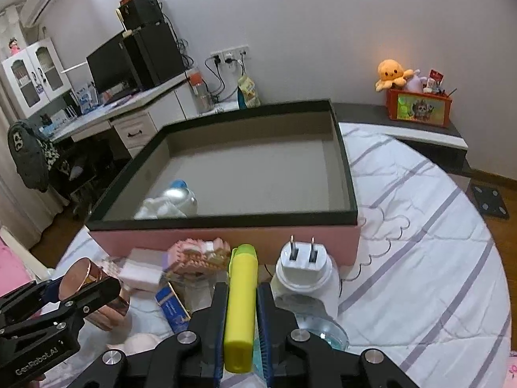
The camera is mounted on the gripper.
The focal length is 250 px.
Question: Can you tell me whether the white plug or the yellow highlighter is closer to the camera? Return JSON.
Answer: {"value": "yellow highlighter"}

Question: I want to know how far the blue packet is from the camera. In m, please. Return JSON.
Answer: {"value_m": 0.192}

Question: Please estimate how far the white plug located at (x=305, y=271) lies from the blue packet located at (x=172, y=307). In m, please. Return JSON.
Answer: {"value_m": 0.115}

Question: I'm curious how wide the yellow highlighter is. In m, please. Return JSON.
Answer: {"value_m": 0.012}

